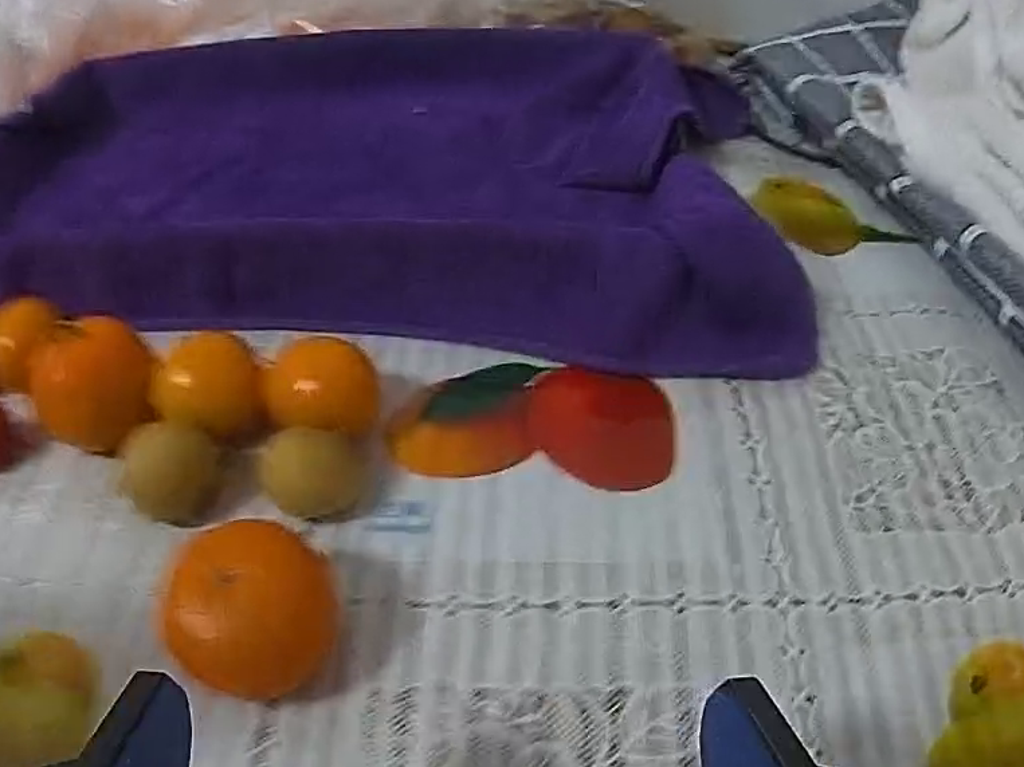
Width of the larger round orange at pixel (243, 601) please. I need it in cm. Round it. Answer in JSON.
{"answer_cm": 4}
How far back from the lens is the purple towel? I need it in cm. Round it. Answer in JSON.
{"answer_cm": 32}
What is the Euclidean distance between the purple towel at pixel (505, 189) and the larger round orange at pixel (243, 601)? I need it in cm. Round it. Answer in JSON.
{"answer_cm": 22}
